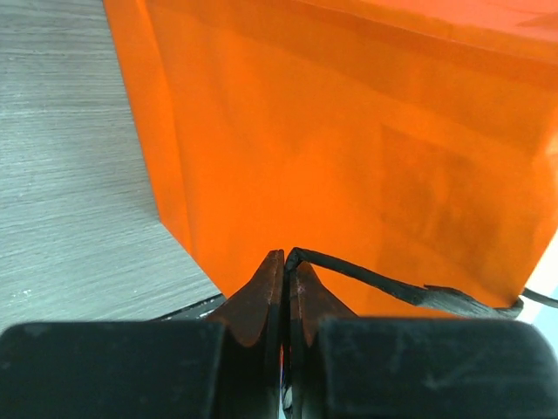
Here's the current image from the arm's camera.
Estimate depth: the spot at (447,215).
a. 20.3 cm b. 5.9 cm c. 10.9 cm d. 3.2 cm
=> c.
How far is it from the spot at (541,231) over to the spot at (475,230)?
=> 1.7 cm
Can you tell how far the spot at (475,230) is from the camera?
a. 20.5 cm b. 5.3 cm c. 10.4 cm d. 40.4 cm
=> c.
